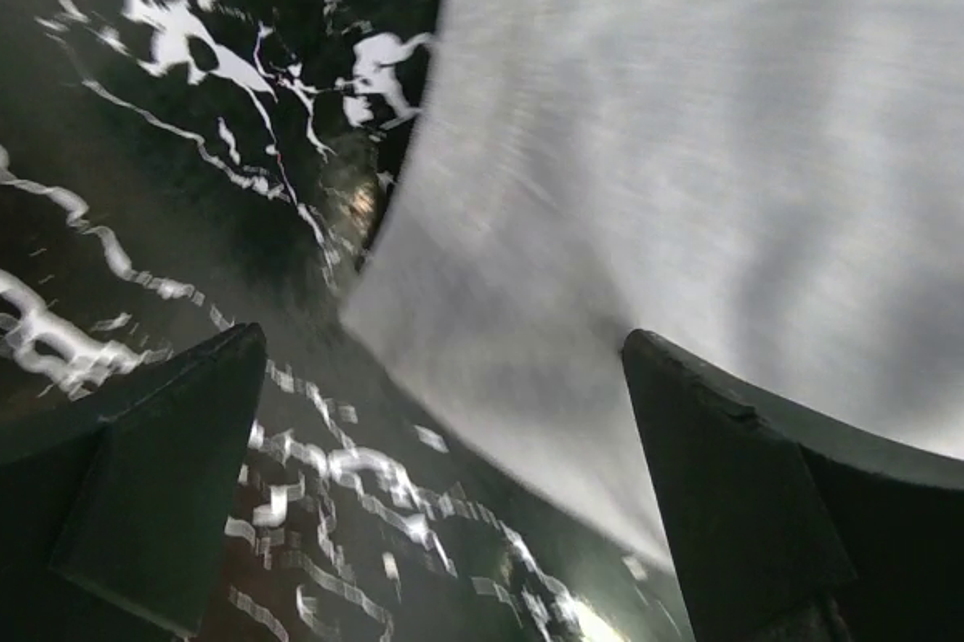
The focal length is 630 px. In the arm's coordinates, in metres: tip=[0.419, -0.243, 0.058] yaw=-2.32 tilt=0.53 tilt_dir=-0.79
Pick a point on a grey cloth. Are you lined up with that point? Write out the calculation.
Grey cloth: at (692, 132)
Spot straight below the gripper: (443, 285)
Gap right in the picture ≈ 0.063 m
Gap up in the picture ≈ 0.047 m
Picture right, in the arm's axes = (cos(yaw), sin(yaw)) = (cos(-2.32), sin(-2.32)) = (-0.681, -0.732)
Picture up, in the arm's axes = (-sin(yaw), cos(yaw)) = (0.732, -0.681)
Move = gap right × picture right + gap up × picture up = 0.063 × (-0.681, -0.732) + 0.047 × (0.732, -0.681) = (-0.008, -0.078) m
Goal = tip + move = (0.419, -0.243) + (-0.008, -0.078) = (0.411, -0.321) m
Distance to move = √((-0.008)² + (-0.078)²) = 0.078 m
Lined up (within 0.02 m)? 0.078 ≥ 0.02, so no
